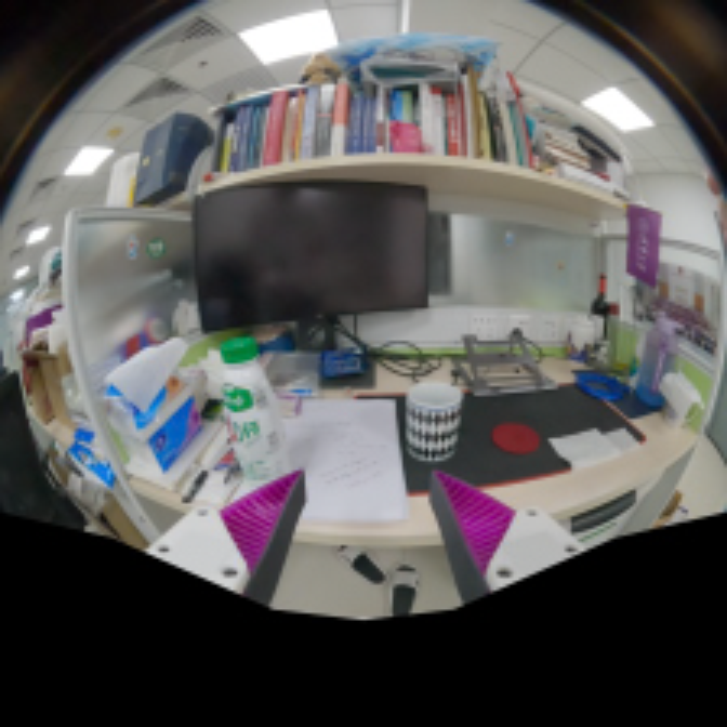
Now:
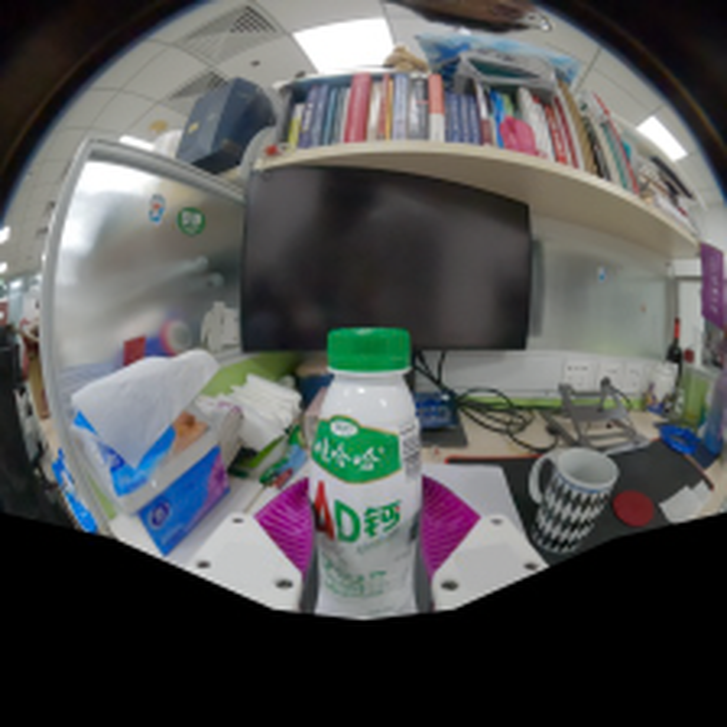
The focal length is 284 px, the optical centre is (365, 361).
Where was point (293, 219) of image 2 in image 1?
[229, 230]
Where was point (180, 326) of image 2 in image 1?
[158, 322]
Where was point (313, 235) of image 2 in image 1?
[244, 241]
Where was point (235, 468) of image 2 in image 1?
[205, 414]
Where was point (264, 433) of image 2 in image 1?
[221, 387]
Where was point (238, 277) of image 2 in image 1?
[194, 279]
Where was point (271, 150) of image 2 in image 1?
[207, 178]
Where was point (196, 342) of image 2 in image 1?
[170, 331]
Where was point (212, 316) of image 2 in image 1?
[179, 311]
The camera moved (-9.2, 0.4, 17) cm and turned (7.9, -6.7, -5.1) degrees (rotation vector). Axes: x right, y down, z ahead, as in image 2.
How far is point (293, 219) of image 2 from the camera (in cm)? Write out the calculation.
Same point in image 1: (229, 230)
Lens distortion: too large to triangulate
Estimated depth ≈ 41.8 cm
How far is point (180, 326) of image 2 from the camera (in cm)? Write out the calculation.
Same point in image 1: (158, 322)
Lens distortion: too large to triangulate
Estimated depth ≈ 32.6 cm
